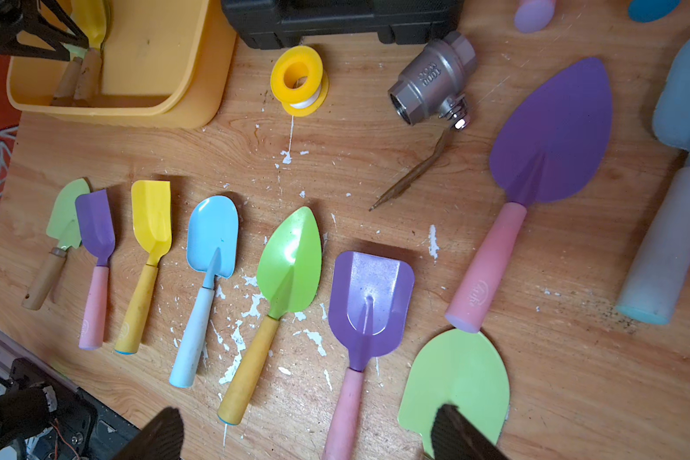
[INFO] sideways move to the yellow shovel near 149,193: 0.207 m to the left
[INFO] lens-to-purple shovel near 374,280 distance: 0.269 m
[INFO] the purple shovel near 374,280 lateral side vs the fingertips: right
